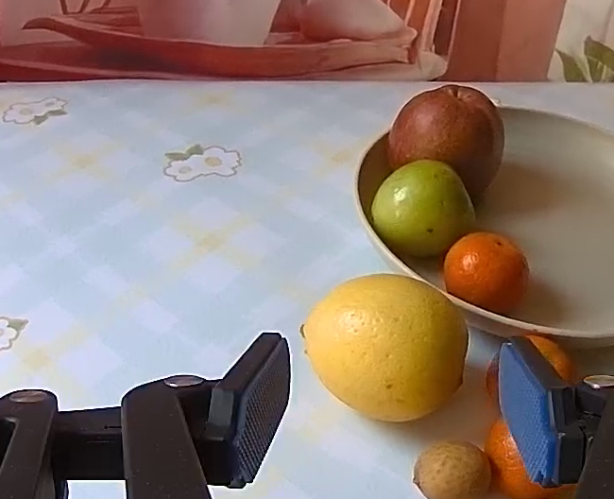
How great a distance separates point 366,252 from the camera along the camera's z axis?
1.162ft

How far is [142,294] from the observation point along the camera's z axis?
1.064 feet

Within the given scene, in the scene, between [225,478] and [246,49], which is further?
[246,49]

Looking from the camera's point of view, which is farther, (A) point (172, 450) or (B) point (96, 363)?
(B) point (96, 363)

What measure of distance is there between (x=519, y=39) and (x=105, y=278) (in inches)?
18.28

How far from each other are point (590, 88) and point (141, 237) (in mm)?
372

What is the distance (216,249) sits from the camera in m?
0.351

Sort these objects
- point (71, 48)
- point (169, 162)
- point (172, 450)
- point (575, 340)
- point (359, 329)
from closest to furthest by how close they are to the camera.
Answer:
point (172, 450)
point (359, 329)
point (575, 340)
point (169, 162)
point (71, 48)

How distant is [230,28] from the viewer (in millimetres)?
574

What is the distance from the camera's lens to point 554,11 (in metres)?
0.605

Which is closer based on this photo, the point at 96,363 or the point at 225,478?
the point at 225,478

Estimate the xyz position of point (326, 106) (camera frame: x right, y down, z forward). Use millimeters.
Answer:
(12, -96, 469)

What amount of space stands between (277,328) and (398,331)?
0.081 meters

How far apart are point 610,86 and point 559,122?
5.86 inches

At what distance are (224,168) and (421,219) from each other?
0.136 metres

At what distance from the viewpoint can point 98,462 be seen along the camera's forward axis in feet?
0.316

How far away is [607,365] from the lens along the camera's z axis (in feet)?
0.976

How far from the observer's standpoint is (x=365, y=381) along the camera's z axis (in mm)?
247

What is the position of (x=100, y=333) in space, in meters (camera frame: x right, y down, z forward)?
(-0.092, 0.038, 0.304)

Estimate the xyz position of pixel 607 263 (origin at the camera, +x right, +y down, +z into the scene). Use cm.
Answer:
(15.6, 0.9, 34.6)

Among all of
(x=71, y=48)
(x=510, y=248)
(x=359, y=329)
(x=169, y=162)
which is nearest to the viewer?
(x=359, y=329)

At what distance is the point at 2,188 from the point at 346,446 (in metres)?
0.248

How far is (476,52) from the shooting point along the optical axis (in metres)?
0.623
